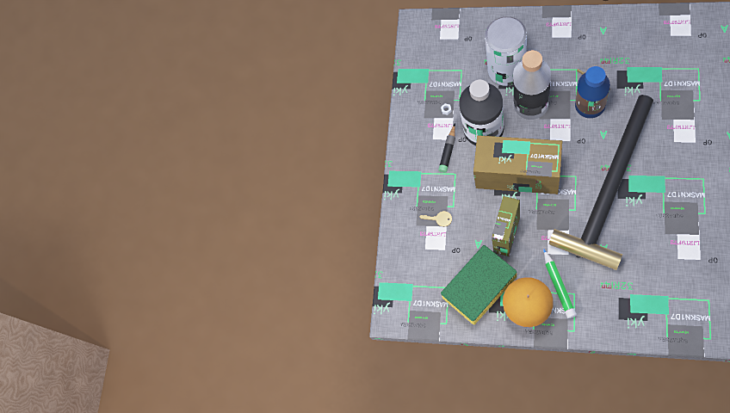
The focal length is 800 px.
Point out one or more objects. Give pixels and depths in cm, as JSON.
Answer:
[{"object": "sponge", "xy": [479, 284], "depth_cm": 125.1}, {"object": "key", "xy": [440, 218], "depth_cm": 132.9}, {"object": "hammer", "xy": [607, 195], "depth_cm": 126.8}, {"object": "box", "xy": [517, 164], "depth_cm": 125.6}]

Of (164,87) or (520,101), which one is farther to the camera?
(164,87)

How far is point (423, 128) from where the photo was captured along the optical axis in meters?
1.39

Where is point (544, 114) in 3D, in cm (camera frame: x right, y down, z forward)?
(30.4, -15.5, 136.0)

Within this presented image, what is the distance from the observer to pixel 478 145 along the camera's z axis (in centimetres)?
127.8

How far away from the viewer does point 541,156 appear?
125.4cm

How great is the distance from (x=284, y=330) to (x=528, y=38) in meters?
1.18

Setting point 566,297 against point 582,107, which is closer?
point 566,297

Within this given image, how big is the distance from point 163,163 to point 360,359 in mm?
888

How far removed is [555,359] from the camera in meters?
2.10

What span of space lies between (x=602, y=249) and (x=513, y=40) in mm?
360

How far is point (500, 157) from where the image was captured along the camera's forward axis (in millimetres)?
1265

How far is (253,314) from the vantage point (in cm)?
229.2

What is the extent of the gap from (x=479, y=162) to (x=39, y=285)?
1694 millimetres

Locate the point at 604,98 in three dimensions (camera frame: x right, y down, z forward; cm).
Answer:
(38.5, -17.3, 128.7)

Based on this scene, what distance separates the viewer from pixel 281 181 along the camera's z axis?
7.920 feet

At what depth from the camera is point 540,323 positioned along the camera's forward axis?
1.21 meters

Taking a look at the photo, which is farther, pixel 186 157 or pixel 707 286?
pixel 186 157
